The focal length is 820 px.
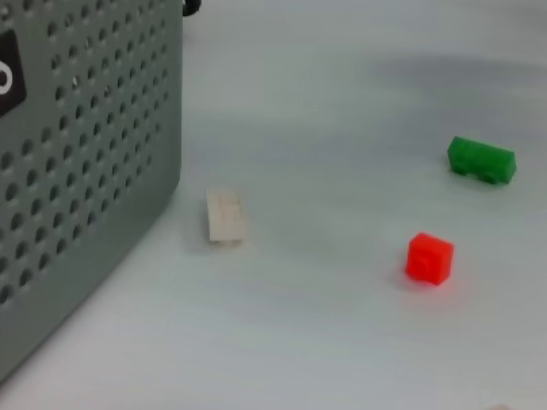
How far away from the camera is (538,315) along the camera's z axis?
12.72 inches

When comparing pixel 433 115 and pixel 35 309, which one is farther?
pixel 433 115

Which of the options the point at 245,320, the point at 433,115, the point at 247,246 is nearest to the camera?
the point at 245,320

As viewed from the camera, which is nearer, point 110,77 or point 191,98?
point 110,77

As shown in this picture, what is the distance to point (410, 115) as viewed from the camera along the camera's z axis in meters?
0.495

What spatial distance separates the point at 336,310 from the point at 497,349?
0.201ft

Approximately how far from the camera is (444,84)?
542 millimetres

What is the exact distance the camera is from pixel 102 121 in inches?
11.54

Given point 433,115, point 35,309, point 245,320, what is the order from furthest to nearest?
point 433,115 → point 245,320 → point 35,309

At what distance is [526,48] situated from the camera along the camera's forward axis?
0.610m

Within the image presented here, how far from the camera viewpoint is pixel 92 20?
27.7cm

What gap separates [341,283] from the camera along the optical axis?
33.8 centimetres

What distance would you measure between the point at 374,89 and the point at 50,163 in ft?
1.002

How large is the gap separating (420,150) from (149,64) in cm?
18.2

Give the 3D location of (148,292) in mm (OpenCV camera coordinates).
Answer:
(-50, 35, 328)

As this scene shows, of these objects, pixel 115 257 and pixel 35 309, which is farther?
pixel 115 257

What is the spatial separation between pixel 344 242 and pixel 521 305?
0.261 ft

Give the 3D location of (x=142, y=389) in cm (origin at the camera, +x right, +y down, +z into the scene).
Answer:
(-4.4, 6.3, 28.0)

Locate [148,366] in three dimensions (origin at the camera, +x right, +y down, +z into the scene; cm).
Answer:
(-4.4, 5.7, 28.9)

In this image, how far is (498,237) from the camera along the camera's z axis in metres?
0.374

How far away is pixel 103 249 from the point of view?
12.39 inches

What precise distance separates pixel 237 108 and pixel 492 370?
25.7 centimetres

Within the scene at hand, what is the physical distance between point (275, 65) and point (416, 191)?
0.634 feet
